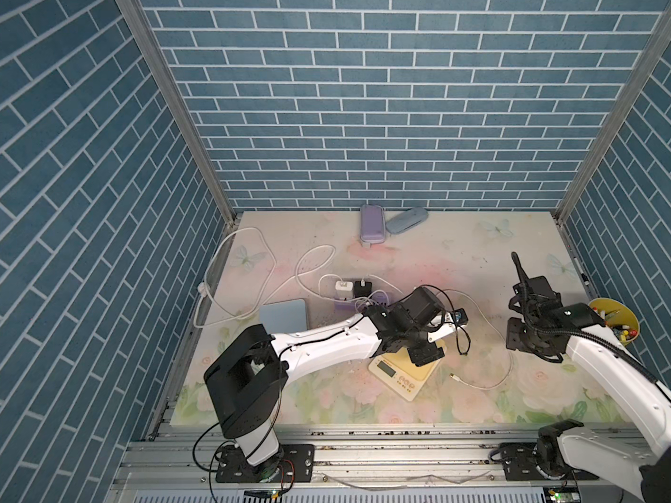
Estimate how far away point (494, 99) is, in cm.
94.3
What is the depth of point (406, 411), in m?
0.826
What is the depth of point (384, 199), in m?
1.225
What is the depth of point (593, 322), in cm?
56.0
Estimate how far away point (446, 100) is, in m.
0.947
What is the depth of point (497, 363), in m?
0.898
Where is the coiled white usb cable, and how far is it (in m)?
(342, 282), 0.923 m
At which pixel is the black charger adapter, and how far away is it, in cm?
(360, 291), 95.0 cm
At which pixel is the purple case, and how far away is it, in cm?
(372, 225), 117.6 cm
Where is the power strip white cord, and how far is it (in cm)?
(266, 295), 101.7 cm
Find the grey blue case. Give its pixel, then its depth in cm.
(412, 218), 119.8 cm
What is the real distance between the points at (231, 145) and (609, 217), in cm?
114.1
